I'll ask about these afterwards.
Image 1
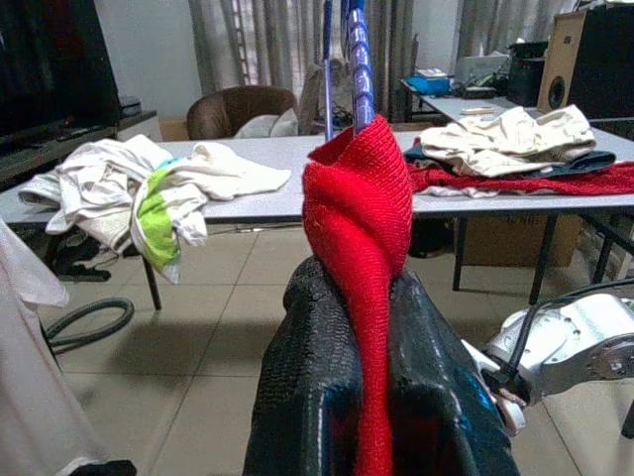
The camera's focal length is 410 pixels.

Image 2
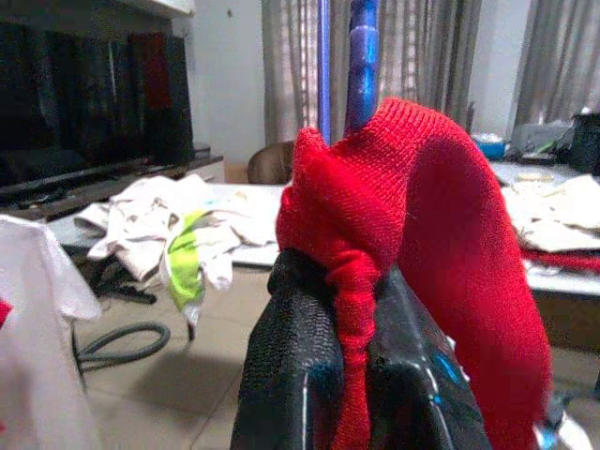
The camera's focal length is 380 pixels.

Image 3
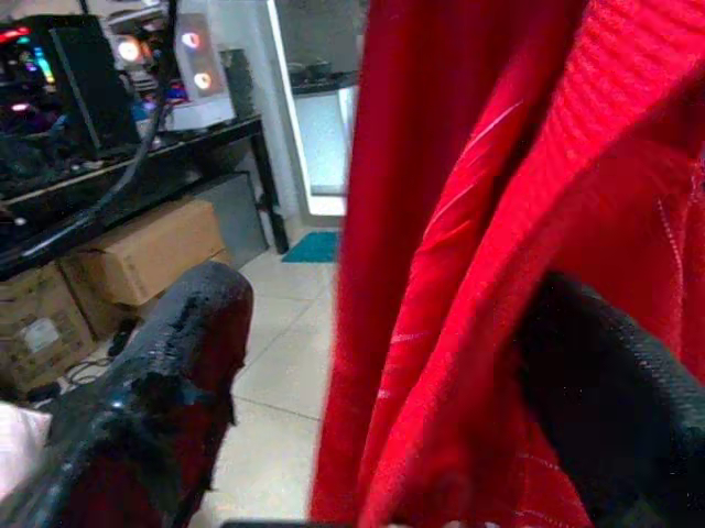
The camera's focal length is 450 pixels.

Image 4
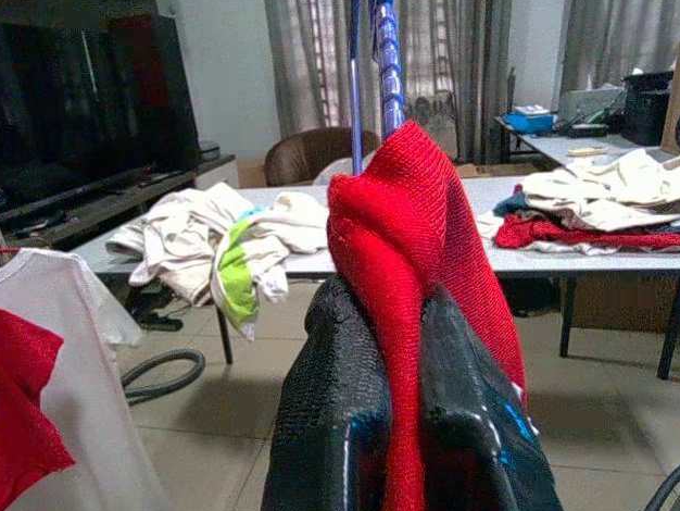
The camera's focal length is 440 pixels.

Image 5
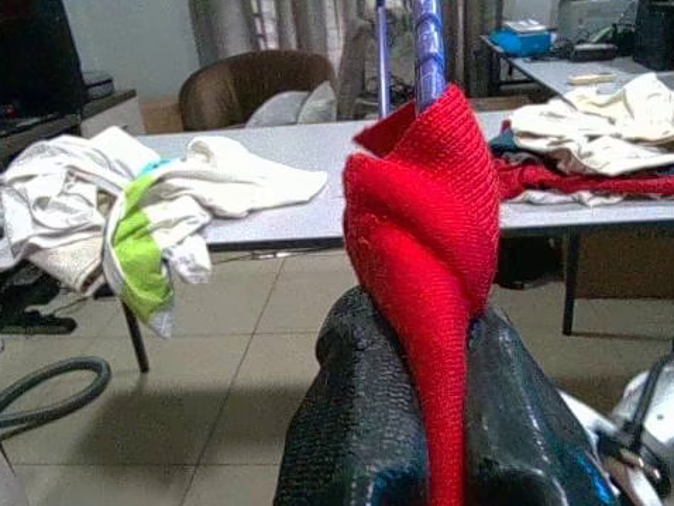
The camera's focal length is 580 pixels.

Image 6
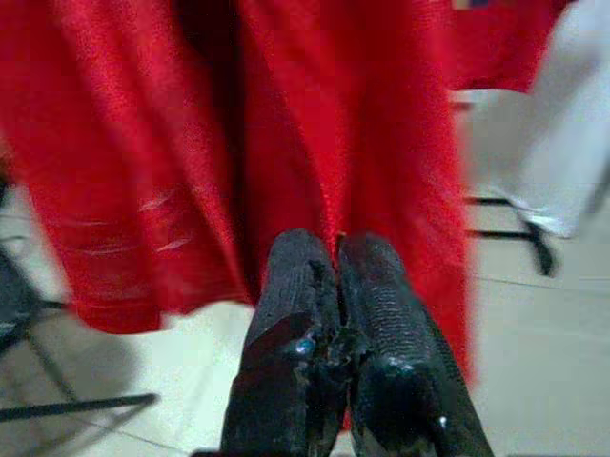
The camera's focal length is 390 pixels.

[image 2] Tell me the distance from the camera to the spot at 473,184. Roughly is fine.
4 inches
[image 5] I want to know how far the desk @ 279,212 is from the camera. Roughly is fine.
36 inches
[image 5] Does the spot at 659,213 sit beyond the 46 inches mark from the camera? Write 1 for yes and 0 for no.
0
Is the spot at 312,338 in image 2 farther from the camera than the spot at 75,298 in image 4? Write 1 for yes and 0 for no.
0
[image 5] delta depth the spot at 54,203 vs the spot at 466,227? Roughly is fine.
32 inches
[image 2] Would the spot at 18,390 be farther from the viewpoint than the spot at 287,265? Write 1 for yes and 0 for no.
1
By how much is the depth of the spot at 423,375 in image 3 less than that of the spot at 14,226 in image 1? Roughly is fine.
30 inches
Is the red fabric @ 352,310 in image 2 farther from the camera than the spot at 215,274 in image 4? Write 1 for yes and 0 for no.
0
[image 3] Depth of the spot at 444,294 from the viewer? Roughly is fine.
3 inches
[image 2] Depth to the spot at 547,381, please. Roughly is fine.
5 inches
